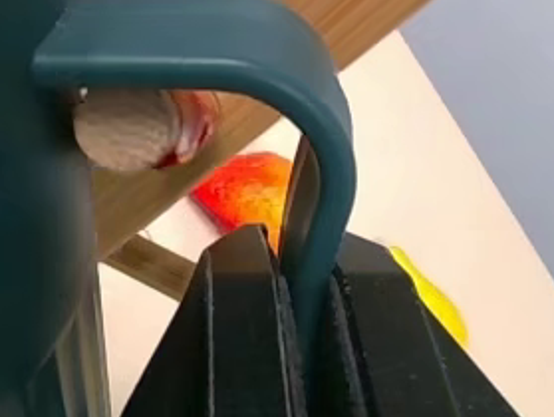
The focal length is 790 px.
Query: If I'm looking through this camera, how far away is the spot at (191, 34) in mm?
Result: About 71 mm
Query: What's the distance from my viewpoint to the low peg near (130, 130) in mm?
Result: About 79 mm
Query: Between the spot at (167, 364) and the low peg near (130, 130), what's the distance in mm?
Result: About 24 mm
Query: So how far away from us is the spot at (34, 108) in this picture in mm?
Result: About 72 mm
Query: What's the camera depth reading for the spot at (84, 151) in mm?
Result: About 81 mm
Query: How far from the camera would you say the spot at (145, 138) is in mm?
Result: About 79 mm
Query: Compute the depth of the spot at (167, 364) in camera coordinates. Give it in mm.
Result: About 72 mm
